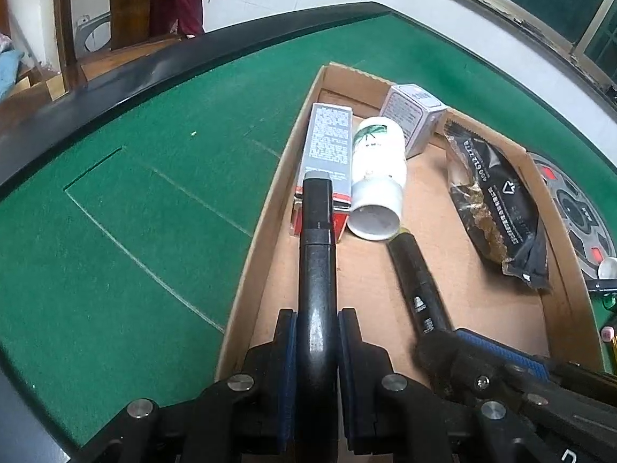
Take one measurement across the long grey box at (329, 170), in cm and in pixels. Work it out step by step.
Actual span ≈ 2.7 cm
Edge pixels: (299, 167), (351, 173)
Span in pixels = √((351 - 299)² + (173 - 167)²) = 52 px
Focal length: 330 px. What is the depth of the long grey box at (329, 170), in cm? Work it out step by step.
Depth = focal length · actual span / span in pixels = 330 · 2.7 / 52 = 17.1 cm
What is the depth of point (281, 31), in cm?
32.7
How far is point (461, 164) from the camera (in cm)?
21.1
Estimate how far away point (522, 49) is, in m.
0.925
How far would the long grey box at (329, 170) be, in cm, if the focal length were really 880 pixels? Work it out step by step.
Depth = focal length · actual span / span in pixels = 880 · 2.7 / 52 = 45.7 cm
